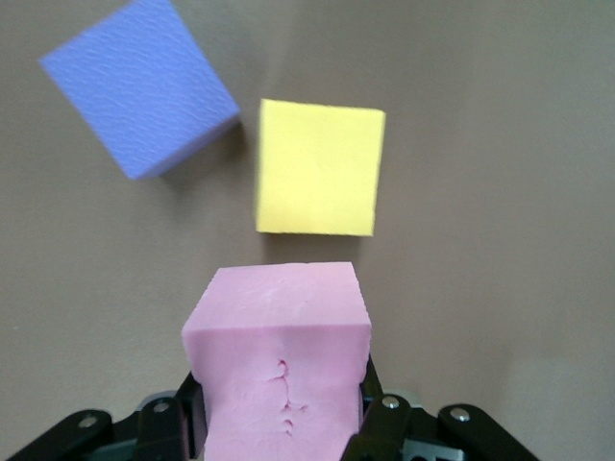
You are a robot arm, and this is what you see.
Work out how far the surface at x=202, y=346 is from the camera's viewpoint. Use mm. About 117mm.
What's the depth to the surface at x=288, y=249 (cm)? Its depth is about 24.7cm.
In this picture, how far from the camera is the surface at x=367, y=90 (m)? Estimated at 0.236m.
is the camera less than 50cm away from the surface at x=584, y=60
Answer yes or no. yes
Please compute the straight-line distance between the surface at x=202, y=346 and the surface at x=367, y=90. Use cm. ~18.7cm
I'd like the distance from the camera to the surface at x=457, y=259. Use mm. About 268mm.
